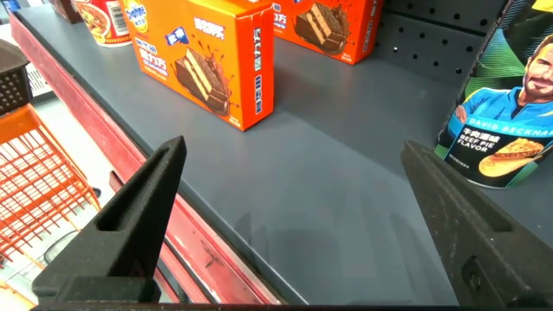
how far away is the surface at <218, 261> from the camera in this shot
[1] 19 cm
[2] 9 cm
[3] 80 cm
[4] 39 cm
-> 1
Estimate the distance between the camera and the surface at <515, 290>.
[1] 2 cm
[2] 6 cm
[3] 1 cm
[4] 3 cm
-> 2
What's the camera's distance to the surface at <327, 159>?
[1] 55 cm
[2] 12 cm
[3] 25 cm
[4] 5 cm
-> 3
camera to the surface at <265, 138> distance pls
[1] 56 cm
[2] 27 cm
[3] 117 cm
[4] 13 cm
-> 2
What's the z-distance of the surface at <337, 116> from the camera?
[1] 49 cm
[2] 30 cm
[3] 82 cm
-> 2
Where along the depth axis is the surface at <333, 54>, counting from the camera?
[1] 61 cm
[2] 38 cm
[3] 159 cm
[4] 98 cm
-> 2
